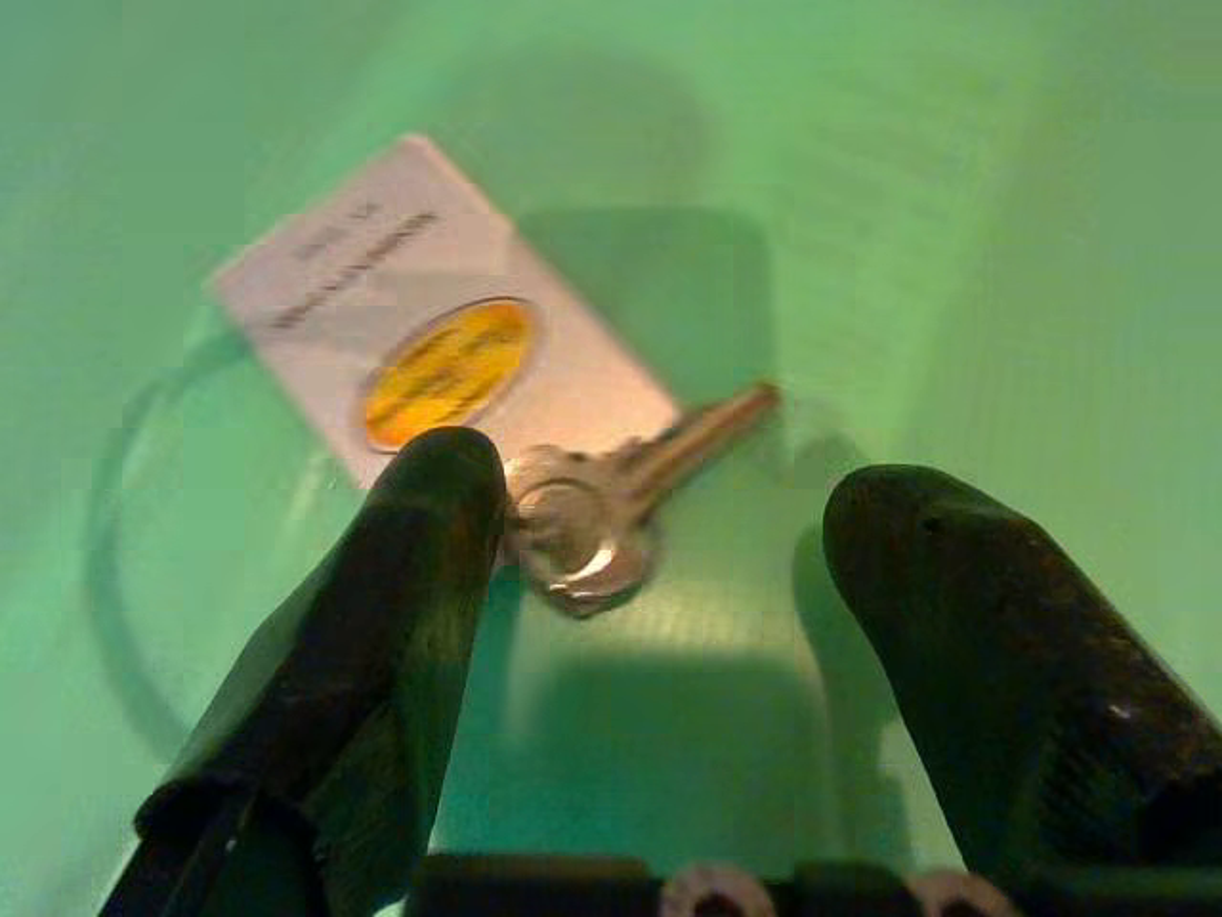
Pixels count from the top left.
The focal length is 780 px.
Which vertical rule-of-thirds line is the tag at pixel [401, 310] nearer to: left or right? Left.
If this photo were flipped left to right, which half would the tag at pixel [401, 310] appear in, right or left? Right.
